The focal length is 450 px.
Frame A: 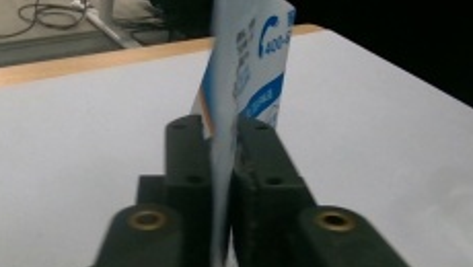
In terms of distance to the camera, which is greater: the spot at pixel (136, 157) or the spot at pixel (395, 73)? the spot at pixel (395, 73)
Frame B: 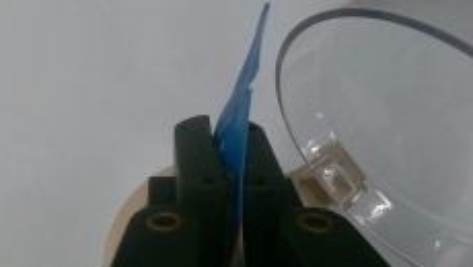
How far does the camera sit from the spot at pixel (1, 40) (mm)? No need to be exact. 255 mm
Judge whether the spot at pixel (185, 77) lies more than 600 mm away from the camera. no
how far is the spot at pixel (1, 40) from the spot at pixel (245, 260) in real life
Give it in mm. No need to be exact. 235 mm
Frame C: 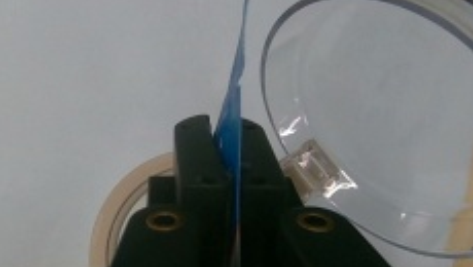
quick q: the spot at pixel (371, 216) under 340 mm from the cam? yes
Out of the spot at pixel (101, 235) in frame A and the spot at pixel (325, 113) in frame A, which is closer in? the spot at pixel (101, 235) in frame A
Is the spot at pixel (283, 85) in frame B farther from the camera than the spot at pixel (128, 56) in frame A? no
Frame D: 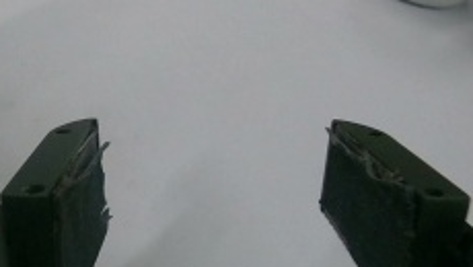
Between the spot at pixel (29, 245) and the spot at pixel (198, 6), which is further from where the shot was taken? the spot at pixel (198, 6)
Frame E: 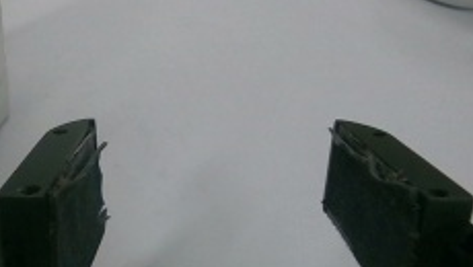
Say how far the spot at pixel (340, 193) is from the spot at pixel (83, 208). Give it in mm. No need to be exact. 57 mm
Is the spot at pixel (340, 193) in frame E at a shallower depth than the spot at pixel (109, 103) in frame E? yes
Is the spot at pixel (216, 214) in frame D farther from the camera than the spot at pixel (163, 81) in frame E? no
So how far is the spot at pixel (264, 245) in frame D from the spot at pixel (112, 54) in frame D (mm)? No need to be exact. 108 mm
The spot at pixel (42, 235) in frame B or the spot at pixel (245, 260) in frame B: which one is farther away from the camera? the spot at pixel (42, 235) in frame B
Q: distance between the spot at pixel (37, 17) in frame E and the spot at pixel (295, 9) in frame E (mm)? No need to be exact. 136 mm
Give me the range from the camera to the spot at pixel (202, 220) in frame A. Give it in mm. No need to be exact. 83 mm
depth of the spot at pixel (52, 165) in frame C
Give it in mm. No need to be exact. 249 mm
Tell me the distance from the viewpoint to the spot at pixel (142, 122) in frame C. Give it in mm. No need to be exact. 265 mm
